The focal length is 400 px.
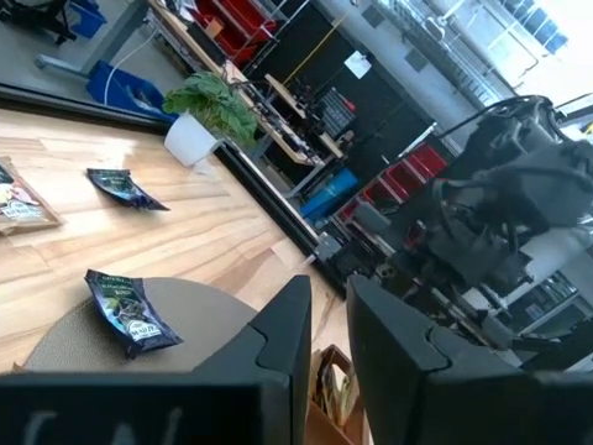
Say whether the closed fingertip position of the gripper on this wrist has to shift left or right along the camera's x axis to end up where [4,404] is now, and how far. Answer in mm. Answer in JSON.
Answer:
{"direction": "left", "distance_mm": 34}

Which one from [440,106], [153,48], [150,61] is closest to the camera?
[150,61]

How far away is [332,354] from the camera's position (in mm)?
392

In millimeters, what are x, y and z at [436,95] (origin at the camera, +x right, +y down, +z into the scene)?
(1550, -1401, 4434)

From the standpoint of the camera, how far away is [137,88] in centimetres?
285.5

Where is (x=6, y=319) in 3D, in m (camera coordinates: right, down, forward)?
(-0.173, 0.058, 0.234)

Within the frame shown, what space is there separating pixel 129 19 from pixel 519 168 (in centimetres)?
285.2

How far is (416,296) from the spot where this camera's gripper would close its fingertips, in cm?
27.4

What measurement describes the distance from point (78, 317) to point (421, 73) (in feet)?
15.701

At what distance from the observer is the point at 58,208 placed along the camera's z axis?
33.7cm

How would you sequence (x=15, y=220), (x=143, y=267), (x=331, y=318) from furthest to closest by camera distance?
(x=331, y=318) > (x=143, y=267) > (x=15, y=220)

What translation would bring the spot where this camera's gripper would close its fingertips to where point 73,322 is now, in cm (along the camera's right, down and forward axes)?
(-16.0, 4.7, 15.8)

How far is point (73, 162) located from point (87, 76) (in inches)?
105.03

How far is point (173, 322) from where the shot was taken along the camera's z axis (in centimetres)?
34.7

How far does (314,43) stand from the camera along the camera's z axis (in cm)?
466.8

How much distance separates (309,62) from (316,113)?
0.627 meters

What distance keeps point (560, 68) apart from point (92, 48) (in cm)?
394.9

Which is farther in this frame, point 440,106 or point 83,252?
point 440,106

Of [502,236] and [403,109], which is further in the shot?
[403,109]

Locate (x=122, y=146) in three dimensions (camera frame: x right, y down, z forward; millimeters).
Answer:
(-221, -97, 507)

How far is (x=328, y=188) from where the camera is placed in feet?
15.273

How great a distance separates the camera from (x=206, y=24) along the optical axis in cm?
275.1

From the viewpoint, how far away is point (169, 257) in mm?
413

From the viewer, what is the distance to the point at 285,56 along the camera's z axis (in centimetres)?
474.1

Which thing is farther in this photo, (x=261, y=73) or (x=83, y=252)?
(x=261, y=73)

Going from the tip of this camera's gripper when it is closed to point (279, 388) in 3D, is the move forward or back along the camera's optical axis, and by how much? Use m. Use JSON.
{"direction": "back", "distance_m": 0.058}

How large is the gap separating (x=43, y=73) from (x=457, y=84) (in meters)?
3.830
